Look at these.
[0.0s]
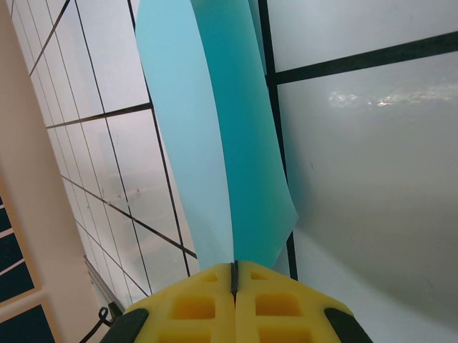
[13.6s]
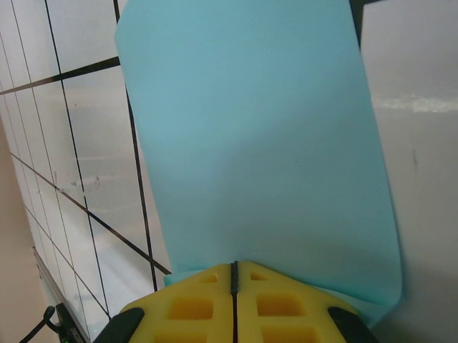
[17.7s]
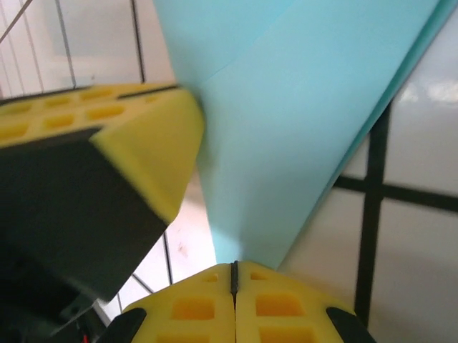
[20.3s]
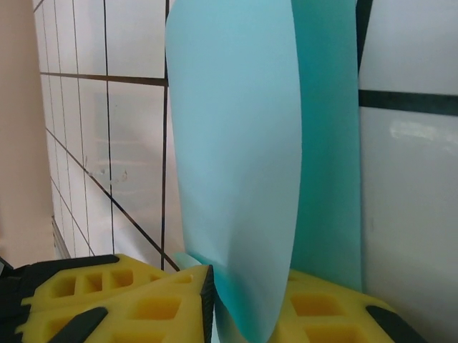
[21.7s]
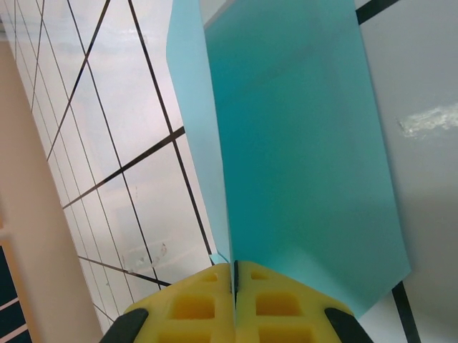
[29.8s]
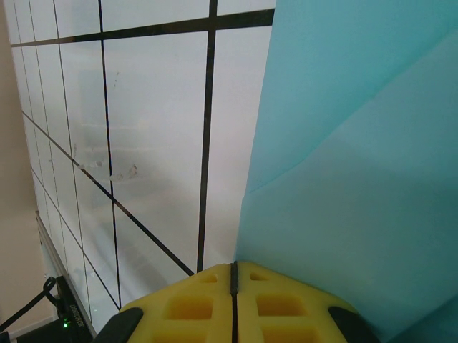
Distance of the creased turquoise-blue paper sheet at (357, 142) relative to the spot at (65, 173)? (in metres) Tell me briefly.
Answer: Around 0.309 metres.
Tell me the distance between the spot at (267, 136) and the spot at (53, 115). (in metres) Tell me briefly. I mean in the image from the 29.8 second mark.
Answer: About 0.291 metres apart.
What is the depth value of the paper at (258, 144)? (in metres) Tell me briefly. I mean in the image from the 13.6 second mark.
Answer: 0.078 metres or so.
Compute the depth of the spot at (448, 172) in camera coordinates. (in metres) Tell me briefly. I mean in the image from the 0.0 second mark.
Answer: Approximately 0.066 metres.
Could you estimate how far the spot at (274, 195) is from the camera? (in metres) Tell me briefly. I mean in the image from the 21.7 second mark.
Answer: 0.108 metres.
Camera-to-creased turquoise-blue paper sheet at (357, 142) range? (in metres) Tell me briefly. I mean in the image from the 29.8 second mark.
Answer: Looks like 0.057 metres.
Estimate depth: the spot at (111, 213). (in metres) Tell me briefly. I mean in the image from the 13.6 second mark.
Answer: Around 0.179 metres.
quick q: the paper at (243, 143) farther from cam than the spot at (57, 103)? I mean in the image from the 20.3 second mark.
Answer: No.
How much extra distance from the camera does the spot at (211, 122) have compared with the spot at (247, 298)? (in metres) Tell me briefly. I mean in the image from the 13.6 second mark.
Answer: Approximately 0.023 metres.
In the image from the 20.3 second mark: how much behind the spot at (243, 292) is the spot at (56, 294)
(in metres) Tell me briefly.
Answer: About 0.035 metres.
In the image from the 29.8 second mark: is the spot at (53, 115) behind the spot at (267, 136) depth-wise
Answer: Yes.
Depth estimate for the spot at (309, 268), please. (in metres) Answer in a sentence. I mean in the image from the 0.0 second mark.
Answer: The depth is 0.110 metres.
